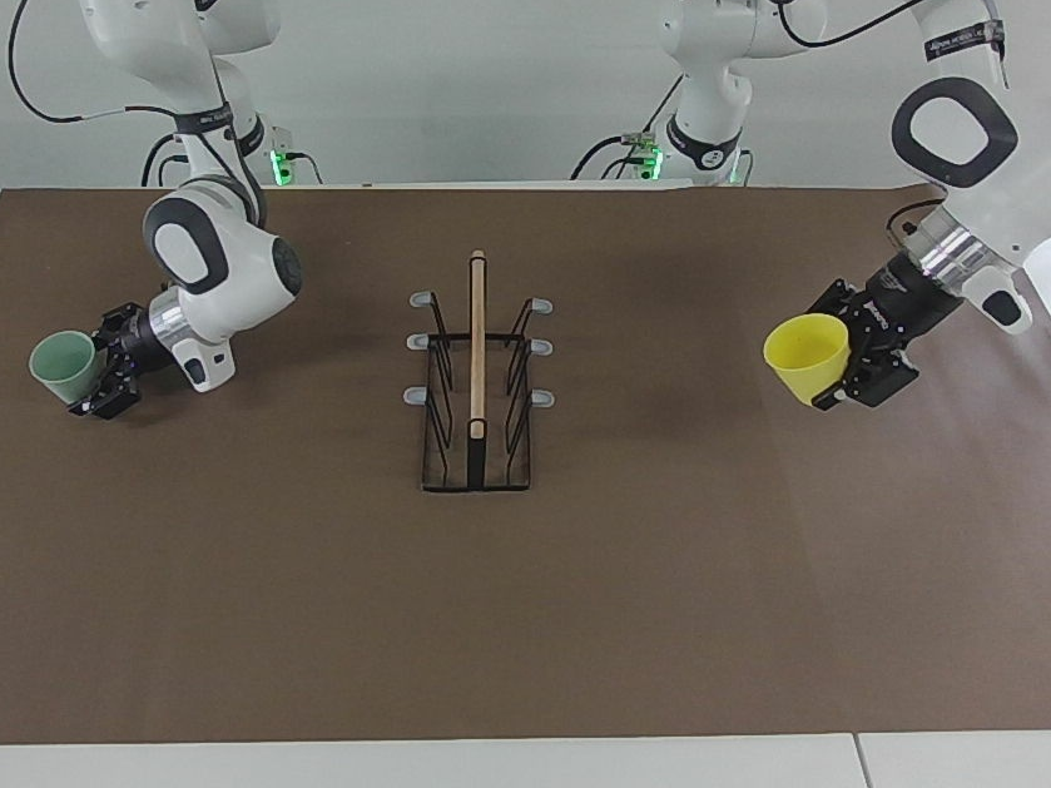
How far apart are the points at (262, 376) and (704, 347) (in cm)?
60.9
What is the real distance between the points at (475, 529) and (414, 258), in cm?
43.6
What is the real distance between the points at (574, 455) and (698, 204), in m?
0.499
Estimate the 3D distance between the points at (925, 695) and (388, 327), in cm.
76.3
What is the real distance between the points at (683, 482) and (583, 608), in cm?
20.6
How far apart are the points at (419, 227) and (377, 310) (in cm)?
17.2
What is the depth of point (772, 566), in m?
0.894
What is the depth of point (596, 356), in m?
1.063
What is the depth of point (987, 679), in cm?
82.5
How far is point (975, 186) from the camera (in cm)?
68.3
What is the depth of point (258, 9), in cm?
110.4
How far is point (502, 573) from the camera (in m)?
0.884
